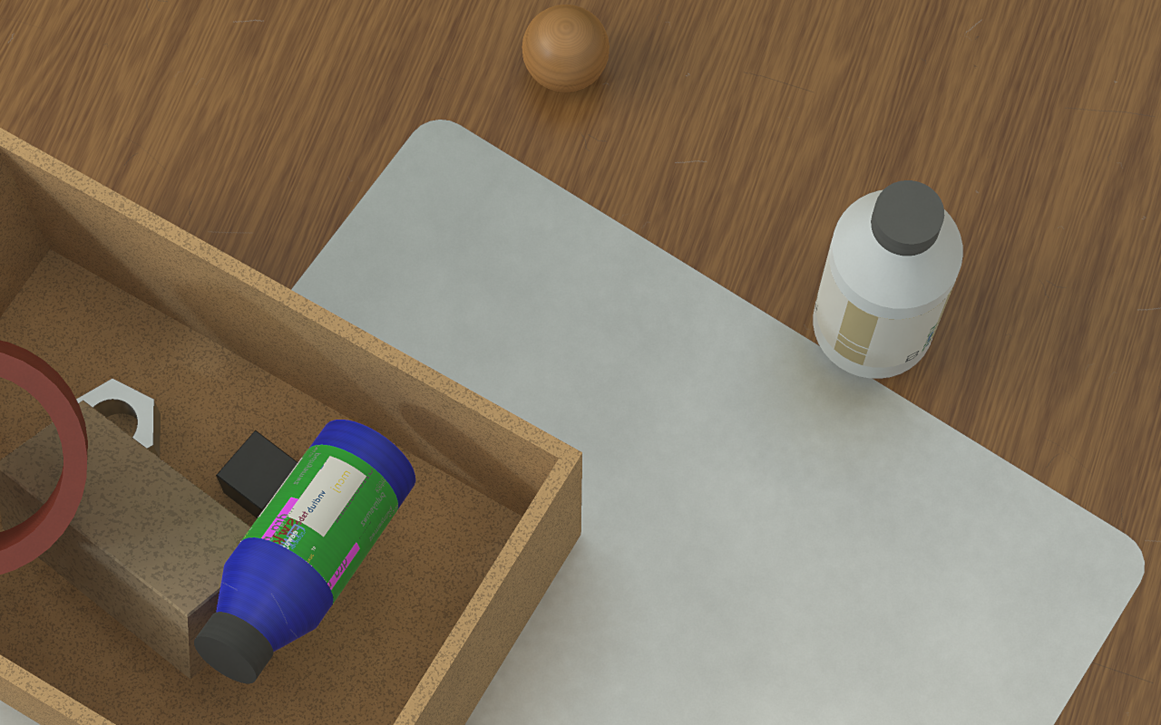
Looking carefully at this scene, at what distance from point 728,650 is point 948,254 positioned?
20.5 cm

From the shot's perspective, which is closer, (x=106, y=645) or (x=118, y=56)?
(x=106, y=645)

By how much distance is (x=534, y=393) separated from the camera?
1.121 metres

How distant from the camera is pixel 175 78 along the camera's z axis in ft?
3.867

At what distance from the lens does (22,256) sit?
3.666 feet

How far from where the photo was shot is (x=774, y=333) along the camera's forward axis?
1.132 meters

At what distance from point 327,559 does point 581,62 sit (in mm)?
300

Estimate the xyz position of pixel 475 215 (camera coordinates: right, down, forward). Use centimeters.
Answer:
(-5.1, -7.2, 115.3)

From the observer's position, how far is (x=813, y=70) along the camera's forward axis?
46.53 inches

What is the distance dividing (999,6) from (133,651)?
53.2cm

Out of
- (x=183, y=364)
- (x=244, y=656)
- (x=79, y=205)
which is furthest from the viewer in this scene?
(x=183, y=364)

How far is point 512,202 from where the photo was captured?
115.5 centimetres

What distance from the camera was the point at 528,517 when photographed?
3.195 ft

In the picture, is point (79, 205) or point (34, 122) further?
point (34, 122)

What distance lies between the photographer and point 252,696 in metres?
1.066

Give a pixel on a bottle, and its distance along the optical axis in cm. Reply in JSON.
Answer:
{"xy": [305, 547], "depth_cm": 97.3}

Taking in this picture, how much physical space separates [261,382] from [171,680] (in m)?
0.147

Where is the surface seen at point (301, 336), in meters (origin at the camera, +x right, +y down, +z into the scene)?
(-0.122, -0.011, 1.035)
